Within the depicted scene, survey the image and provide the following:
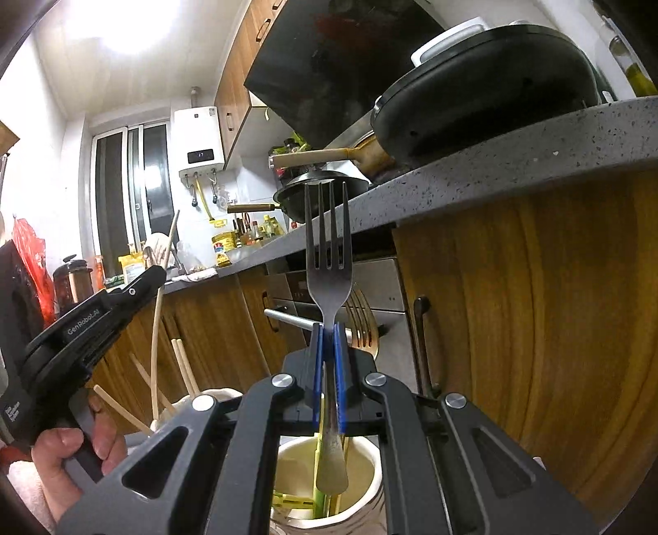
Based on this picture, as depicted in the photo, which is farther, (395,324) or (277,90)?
(277,90)

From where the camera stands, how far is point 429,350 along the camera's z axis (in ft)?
0.990

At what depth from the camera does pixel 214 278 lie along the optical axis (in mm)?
1149

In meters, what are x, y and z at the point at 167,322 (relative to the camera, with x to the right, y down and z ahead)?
(-0.764, 0.251, 1.032)

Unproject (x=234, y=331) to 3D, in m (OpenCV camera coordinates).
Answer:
(-0.467, 0.313, 1.205)

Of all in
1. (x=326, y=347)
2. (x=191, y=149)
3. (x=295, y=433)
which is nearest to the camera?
(x=295, y=433)

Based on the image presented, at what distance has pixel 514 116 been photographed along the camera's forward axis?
0.415 ft

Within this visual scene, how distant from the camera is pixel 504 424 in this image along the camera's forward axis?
8.24 inches

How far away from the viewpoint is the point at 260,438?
54 mm

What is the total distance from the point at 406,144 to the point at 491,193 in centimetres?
9.7

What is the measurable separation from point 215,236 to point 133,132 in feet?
4.387

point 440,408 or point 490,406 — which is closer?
point 440,408

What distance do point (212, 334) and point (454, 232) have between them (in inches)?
47.33

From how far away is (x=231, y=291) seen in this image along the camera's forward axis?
3.972ft

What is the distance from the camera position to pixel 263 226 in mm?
1540

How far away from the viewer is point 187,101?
153.1cm

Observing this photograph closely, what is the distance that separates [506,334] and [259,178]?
171.1cm
